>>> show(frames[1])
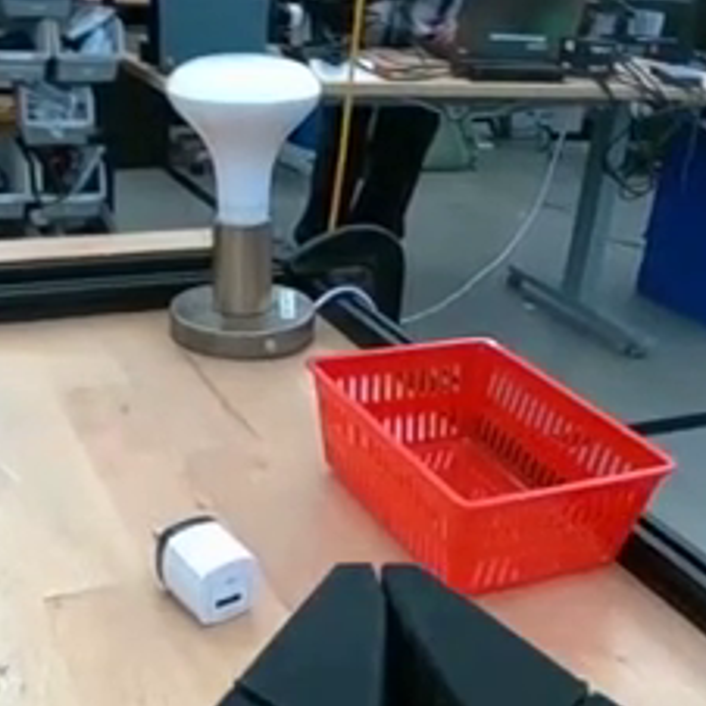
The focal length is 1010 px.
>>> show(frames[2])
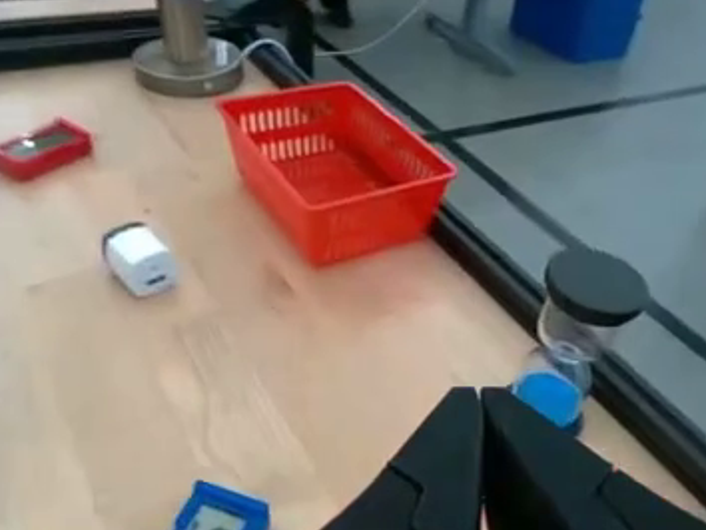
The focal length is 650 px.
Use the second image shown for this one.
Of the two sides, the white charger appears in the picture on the left.
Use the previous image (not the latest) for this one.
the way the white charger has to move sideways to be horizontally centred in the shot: right.
